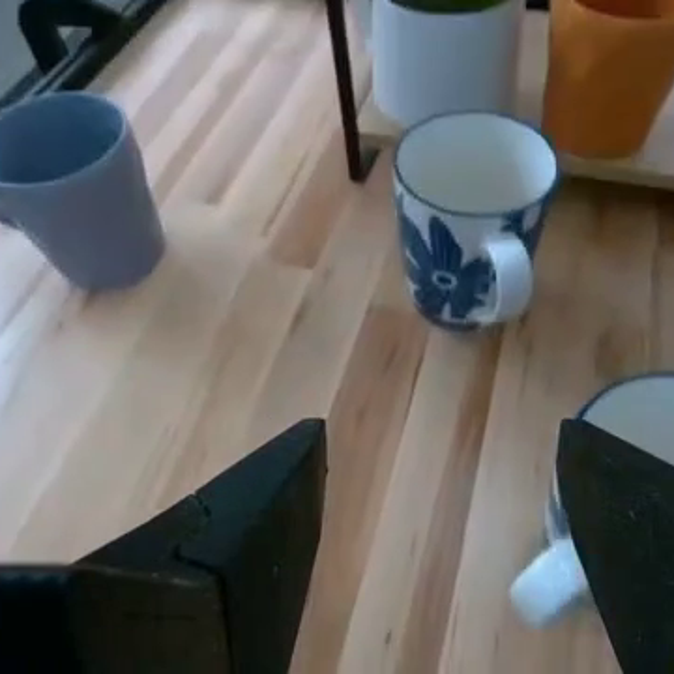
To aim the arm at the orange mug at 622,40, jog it 11.4 cm right and 9.9 cm up.
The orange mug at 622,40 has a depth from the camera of 33.2 cm.
